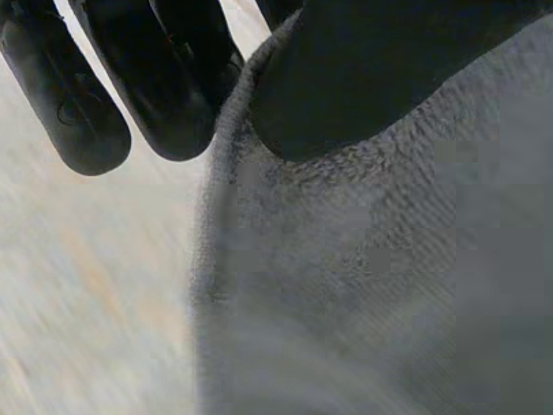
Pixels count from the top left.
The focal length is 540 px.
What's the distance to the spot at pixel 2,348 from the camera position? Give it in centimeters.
Measured from the camera, the spot at pixel 2,348 is 54.9 cm away.
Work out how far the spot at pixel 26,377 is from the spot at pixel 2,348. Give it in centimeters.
The vector from the spot at pixel 26,377 to the spot at pixel 2,348 has a length of 4.1 cm.
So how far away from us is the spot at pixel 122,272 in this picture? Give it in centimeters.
The camera is separated from the spot at pixel 122,272 by 57.1 cm.
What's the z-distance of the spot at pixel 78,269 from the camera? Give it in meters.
The spot at pixel 78,269 has a depth from the camera of 0.571 m.
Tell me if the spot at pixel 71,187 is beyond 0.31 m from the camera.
Yes.
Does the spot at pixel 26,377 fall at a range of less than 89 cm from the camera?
Yes.
